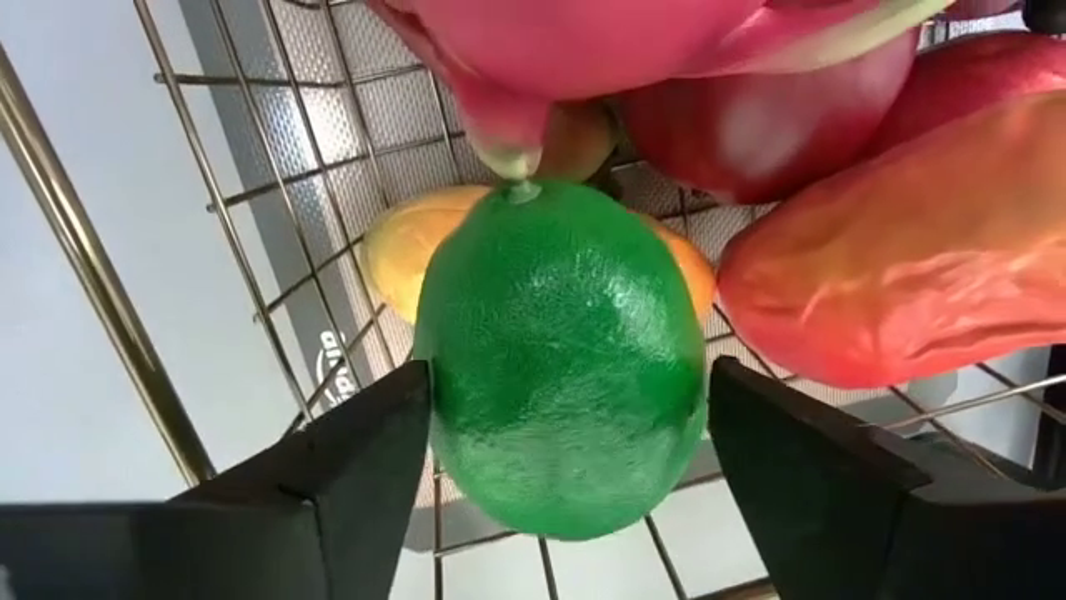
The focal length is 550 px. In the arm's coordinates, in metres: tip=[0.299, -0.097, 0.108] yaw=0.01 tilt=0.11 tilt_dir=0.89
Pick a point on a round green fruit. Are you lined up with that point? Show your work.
Round green fruit: at (558, 359)
Where the gripper would land: (582, 387)
Gap right in the picture ≈ -0.006 m
Gap up in the picture ≈ 0.012 m
Picture right, in the arm's axes = (cos(yaw), sin(yaw)) = (cos(0.01), sin(0.01)) = (1.000, 0.010)
Picture up, in the arm's axes = (-sin(yaw), cos(yaw)) = (-0.010, 1.000)
Move = gap right * picture right + gap up * picture up = -0.006 * (1.000, 0.010) + 0.012 * (-0.010, 1.000) = (-0.006, 0.012) m
Goal = tip + move = (0.299, -0.097) + (-0.006, 0.012) = (0.293, -0.085) m
Distance to move = sqrt((-0.006)^2 + 0.012^2) = 0.013 m
Lined up (within 0.02 m)? 0.013 < 0.02, so yes
